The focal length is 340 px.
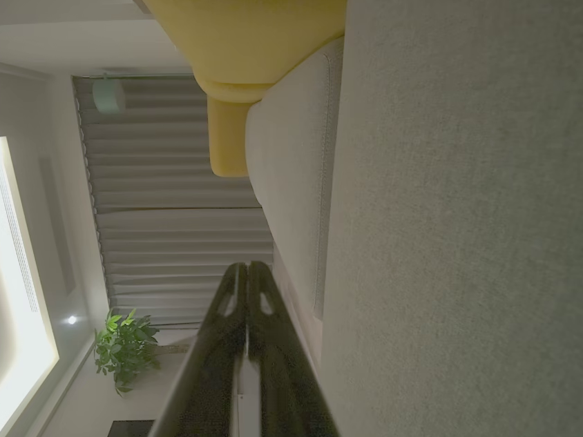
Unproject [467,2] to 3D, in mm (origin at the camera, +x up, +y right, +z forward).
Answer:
(108, 87, 187)

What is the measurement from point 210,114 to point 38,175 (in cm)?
186.6

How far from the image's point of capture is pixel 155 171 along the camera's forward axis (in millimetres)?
3678

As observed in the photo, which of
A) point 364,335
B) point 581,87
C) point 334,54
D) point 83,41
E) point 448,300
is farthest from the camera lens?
point 83,41

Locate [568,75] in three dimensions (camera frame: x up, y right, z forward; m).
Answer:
(0.051, 0.099, 0.136)

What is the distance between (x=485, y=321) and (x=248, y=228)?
12.729 feet

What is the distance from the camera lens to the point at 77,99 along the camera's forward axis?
132.08 inches

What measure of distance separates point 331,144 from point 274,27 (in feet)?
0.730

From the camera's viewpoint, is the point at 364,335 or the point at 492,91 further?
the point at 364,335

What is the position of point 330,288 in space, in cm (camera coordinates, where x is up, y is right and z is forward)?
(-8.6, 4.6, 41.7)

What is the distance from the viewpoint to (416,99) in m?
0.232

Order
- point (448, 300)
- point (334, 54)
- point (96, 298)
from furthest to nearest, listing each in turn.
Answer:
point (96, 298) > point (334, 54) > point (448, 300)

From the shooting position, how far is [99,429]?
262.7cm

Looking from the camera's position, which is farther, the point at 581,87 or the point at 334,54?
the point at 334,54

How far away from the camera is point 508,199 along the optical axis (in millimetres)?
161

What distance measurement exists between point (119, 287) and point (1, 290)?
1.519m

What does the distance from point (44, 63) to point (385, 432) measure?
3.367m

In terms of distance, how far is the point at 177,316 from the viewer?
4.137 m

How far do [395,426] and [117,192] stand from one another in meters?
4.016

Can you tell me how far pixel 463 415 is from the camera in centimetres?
18.1

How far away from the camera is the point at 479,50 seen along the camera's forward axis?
0.587ft

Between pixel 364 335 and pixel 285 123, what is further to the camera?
pixel 285 123

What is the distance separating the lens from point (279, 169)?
2.943 ft
